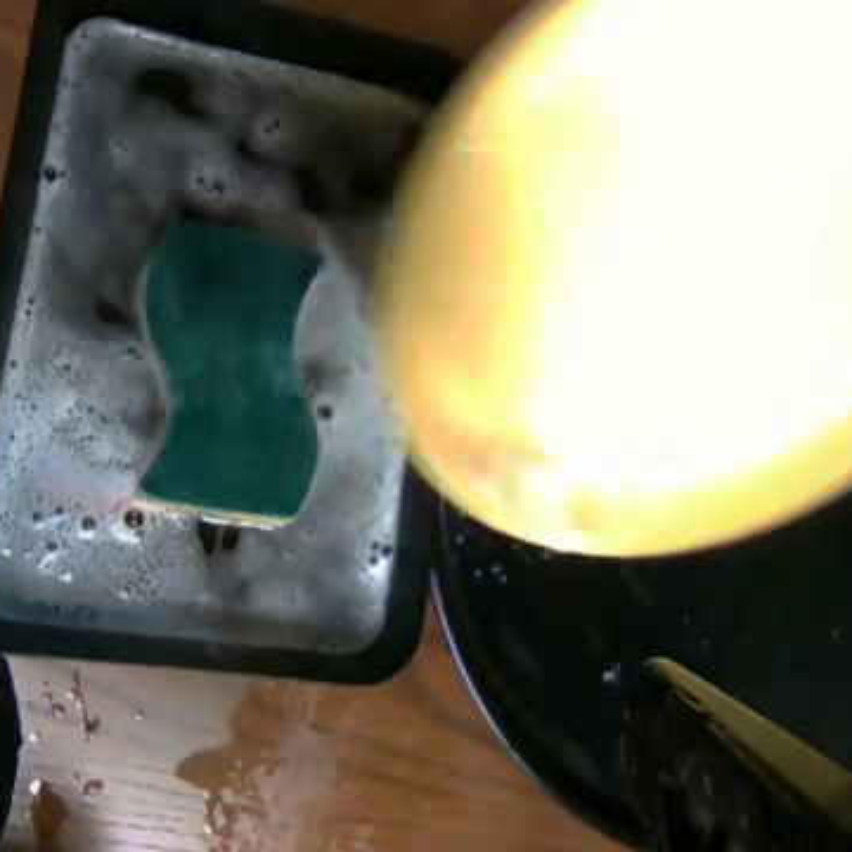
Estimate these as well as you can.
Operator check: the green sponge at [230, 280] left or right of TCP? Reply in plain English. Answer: In the photo, the green sponge at [230, 280] is found to the left of the gripper.
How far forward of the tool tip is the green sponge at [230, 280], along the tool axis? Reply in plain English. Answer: The fingertips would draw even with the green sponge at [230, 280] after a forward move of 234 millimetres.
